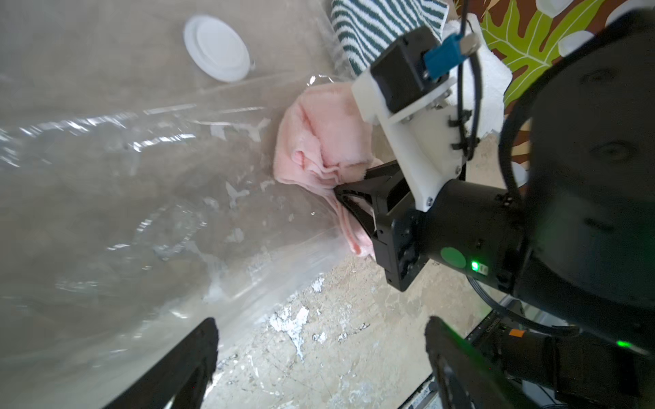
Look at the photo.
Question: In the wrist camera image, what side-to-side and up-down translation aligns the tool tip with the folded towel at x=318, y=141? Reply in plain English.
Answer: The move is 0.6 centimeters to the left and 4.0 centimeters up.

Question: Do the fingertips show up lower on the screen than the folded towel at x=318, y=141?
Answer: Yes.

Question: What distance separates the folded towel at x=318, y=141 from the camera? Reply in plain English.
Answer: Approximately 20.7 centimeters.

